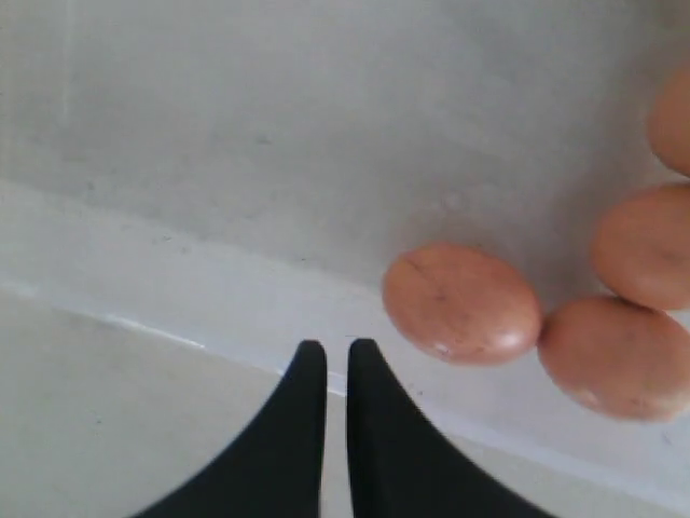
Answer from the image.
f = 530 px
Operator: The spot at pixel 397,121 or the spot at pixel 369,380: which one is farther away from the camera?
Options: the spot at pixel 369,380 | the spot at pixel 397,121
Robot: the spot at pixel 397,121
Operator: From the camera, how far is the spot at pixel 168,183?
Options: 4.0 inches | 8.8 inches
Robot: 8.8 inches
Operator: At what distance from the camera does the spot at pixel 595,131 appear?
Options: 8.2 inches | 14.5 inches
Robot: 8.2 inches
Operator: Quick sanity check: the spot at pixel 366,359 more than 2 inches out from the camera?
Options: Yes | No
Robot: Yes
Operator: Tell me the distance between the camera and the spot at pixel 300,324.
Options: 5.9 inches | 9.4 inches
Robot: 9.4 inches
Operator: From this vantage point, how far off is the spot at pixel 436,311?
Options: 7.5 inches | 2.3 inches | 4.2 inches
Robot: 7.5 inches
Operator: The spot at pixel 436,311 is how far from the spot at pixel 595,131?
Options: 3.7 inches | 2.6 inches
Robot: 3.7 inches
